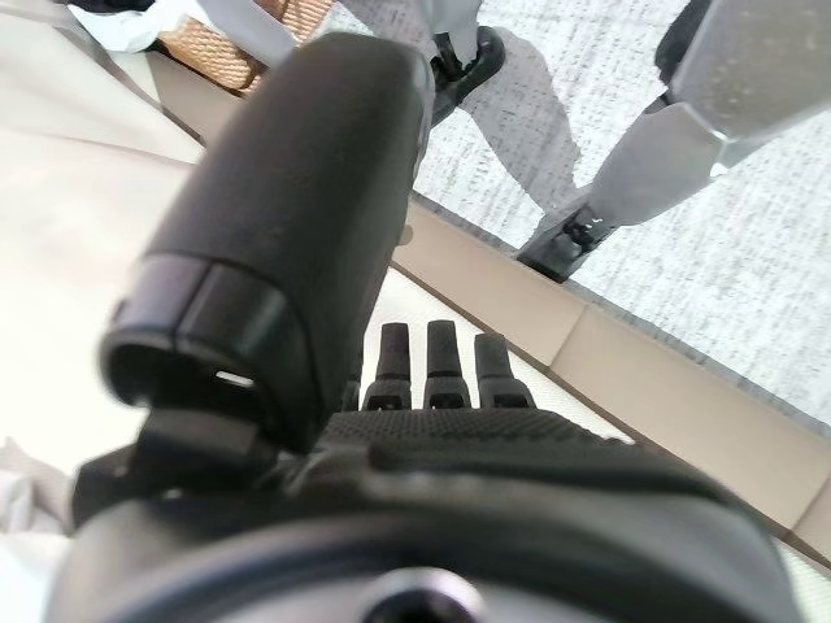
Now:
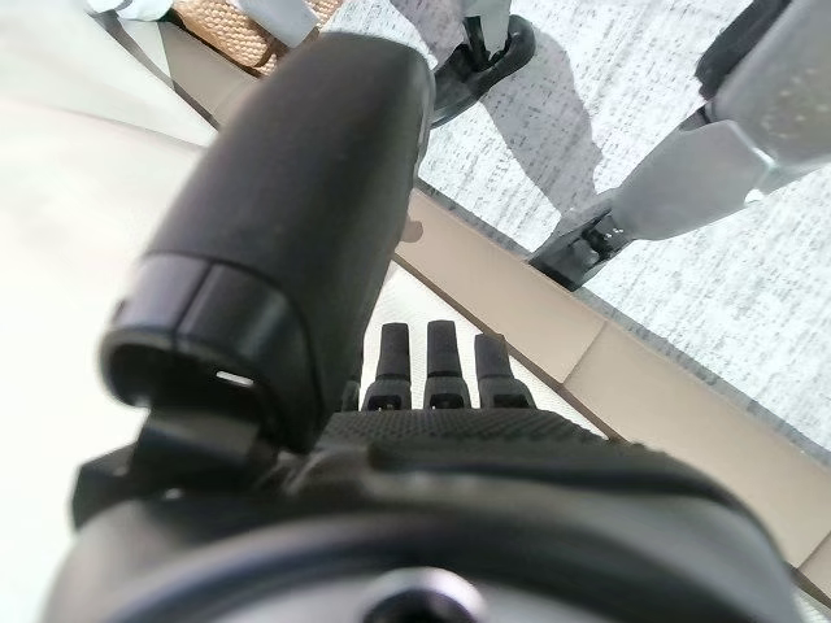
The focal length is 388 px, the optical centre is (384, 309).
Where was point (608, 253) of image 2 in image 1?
[590, 245]
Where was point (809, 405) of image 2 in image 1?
[798, 378]
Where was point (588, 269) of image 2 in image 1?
[572, 261]
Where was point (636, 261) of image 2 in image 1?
[618, 250]
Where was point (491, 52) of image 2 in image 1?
[463, 62]
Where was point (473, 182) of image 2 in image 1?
[455, 185]
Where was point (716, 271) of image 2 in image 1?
[694, 254]
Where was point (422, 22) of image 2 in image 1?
[397, 38]
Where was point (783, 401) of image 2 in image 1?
[772, 376]
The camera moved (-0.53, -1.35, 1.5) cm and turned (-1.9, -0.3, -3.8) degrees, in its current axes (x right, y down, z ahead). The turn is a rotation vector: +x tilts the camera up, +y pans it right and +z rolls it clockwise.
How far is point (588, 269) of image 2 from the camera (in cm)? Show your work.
Match in image 1: (572, 261)
Lens distortion: small
Without the rotation = (572, 261) rotated by (1.9, 0.3, 3.8) degrees = (579, 260)
Parallax in x = 579 - 588 = -9 px, too small to triangulate
Depth by eye: about 50.8 cm
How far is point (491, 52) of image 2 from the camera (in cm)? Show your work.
Match in image 1: (463, 62)
Lens distortion: small
Without the rotation = (463, 62) rotated by (1.9, 0.3, 3.8) degrees = (484, 49)
Parallax in x = 484 - 491 = -7 px, too small to triangulate
Depth by eye: about 50.6 cm
